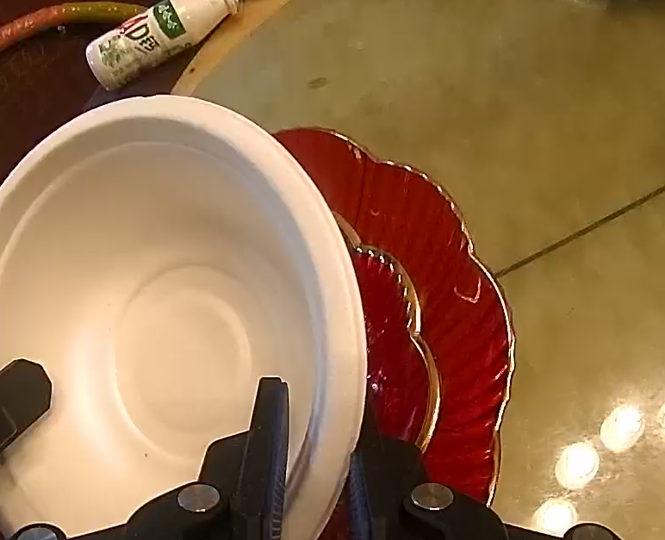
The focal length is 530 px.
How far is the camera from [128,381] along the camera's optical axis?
0.159 m

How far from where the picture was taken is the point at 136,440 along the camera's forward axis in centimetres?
15.2

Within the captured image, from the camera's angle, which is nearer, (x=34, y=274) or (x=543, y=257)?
(x=34, y=274)

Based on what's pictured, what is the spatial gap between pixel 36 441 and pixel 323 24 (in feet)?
1.127

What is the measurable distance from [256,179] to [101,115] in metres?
0.052

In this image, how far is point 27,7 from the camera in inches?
34.60

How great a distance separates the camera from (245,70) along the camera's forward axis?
34.7 centimetres

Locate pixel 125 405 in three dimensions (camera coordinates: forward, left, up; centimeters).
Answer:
(15.6, 6.6, -4.3)

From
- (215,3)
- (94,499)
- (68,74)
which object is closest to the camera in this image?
(94,499)

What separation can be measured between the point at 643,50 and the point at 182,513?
0.359 meters

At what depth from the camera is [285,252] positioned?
0.126 meters

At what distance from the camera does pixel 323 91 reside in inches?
12.84

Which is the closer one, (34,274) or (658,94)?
(34,274)

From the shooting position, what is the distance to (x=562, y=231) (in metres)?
0.233

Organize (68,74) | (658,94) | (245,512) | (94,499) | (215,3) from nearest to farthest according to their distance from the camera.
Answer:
(245,512) → (94,499) → (658,94) → (215,3) → (68,74)

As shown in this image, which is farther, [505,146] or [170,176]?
[505,146]

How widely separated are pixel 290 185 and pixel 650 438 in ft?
0.554

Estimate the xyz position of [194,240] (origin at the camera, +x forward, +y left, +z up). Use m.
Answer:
(0.154, 0.041, 0.009)

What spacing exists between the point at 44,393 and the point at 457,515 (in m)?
0.128

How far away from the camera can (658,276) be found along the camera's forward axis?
20.6 centimetres

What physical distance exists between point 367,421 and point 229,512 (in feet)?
0.111

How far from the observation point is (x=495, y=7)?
343 mm

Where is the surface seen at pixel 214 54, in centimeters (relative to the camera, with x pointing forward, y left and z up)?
(41.8, 10.0, 18.3)
